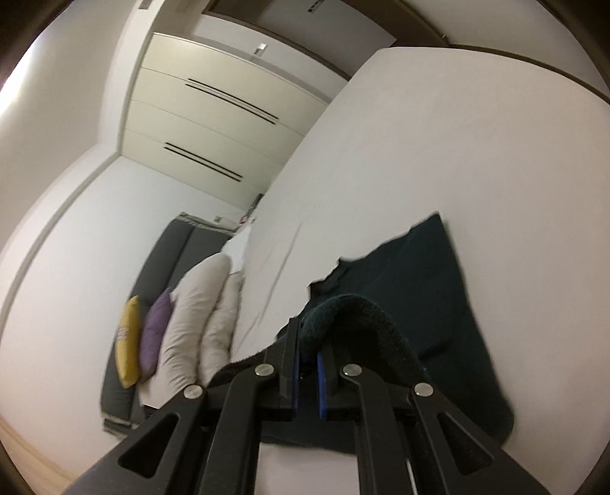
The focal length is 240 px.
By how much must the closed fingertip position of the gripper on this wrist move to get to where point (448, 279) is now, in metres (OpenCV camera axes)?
(0.151, -0.019, 0.086)

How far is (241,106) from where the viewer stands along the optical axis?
174.9 cm

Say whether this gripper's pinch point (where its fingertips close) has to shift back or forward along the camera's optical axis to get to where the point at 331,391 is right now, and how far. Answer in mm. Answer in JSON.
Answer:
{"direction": "back", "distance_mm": 56}

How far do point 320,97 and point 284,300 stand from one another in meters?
2.196

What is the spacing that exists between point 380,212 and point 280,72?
7.654 ft

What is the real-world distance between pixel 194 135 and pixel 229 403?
2557mm

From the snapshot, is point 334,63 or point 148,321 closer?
point 148,321

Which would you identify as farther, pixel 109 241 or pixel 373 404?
pixel 109 241

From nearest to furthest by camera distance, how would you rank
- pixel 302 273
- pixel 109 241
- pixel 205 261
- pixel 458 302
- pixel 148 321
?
1. pixel 458 302
2. pixel 302 273
3. pixel 148 321
4. pixel 205 261
5. pixel 109 241

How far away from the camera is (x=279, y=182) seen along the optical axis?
4.408 ft

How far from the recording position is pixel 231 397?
6.5 cm

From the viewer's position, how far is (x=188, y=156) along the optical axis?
2118 millimetres

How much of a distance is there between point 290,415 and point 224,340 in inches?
37.63

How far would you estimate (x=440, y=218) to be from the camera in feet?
0.817

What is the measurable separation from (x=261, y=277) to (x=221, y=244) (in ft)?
4.162

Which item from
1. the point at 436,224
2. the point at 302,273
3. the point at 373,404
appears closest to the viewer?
the point at 373,404

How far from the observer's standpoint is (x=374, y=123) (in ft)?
1.757

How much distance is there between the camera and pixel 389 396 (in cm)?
6.4

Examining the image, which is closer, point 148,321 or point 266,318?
point 266,318

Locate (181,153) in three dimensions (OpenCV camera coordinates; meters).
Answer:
(-1.328, -1.184, 2.074)

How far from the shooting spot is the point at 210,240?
1.995 meters

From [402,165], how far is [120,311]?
195.2cm

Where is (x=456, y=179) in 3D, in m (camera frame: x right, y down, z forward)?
(0.206, -0.114, 0.258)

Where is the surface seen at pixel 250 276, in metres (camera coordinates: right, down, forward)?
(-0.253, 0.060, 1.064)

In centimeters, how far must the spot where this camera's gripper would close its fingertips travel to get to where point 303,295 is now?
41.4

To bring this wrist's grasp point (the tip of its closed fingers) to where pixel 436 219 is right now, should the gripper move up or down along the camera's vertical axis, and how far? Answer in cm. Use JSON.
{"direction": "up", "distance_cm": 8.9}

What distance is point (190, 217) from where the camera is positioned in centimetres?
205.5
